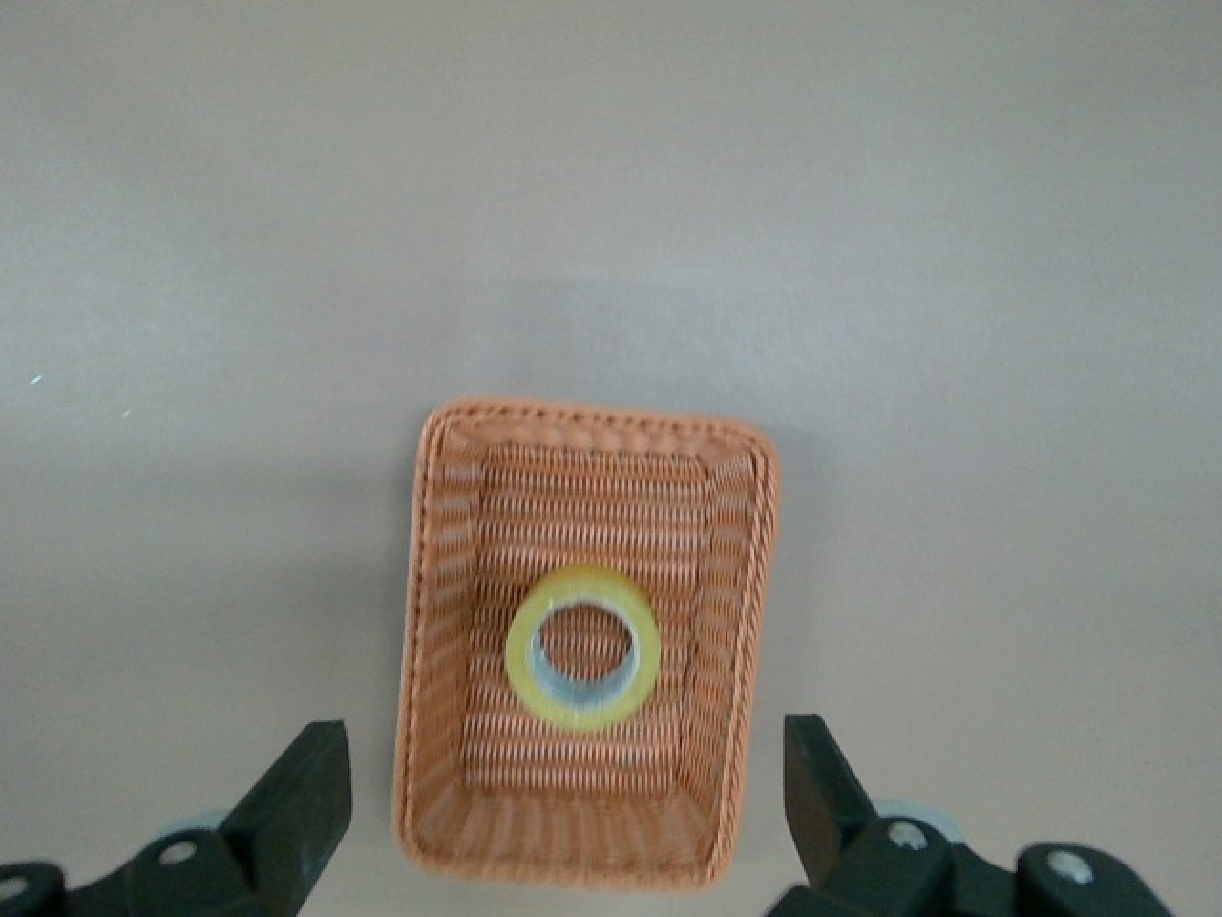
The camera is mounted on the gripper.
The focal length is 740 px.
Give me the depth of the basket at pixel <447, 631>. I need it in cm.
roughly 52.7 cm
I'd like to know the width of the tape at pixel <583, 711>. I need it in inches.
roughly 4.3 in
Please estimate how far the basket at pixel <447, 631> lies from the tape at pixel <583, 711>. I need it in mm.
roughly 113 mm
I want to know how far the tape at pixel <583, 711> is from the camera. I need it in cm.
roughly 53.0 cm
